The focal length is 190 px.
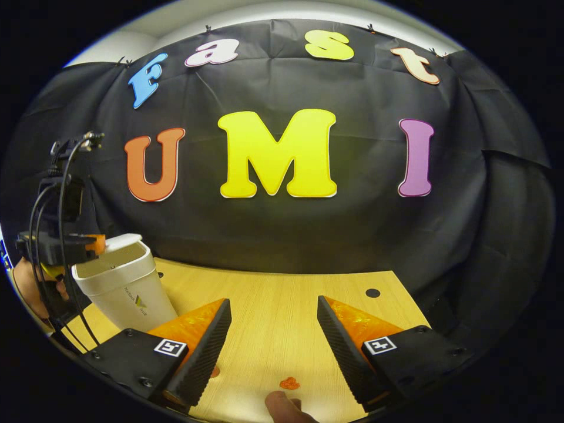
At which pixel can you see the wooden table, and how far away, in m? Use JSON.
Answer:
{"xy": [274, 335], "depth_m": 0.385}

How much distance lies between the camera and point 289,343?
1.169ft

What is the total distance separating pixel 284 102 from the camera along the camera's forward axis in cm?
50.6

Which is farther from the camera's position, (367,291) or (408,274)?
(408,274)

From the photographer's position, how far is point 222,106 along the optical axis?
52.1 centimetres

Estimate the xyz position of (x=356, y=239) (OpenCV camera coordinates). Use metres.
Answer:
(0.250, 0.104, 0.587)

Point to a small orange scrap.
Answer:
(289, 383)

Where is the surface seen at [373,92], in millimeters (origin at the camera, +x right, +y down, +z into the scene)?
(323, -471, 470)

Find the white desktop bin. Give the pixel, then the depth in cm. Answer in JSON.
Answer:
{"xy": [127, 291], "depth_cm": 24.0}

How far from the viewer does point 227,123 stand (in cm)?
52.6

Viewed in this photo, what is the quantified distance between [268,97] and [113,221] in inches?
36.15

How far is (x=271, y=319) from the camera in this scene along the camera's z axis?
44.0 cm

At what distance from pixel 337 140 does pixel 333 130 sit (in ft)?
0.125

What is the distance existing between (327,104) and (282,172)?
296mm

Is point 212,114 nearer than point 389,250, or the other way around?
point 212,114

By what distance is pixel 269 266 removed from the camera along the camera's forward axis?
64.3 centimetres

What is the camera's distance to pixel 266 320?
43.8cm

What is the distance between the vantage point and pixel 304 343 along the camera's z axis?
355mm

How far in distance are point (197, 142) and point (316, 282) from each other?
677 millimetres

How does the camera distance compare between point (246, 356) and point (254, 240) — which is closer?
point (246, 356)
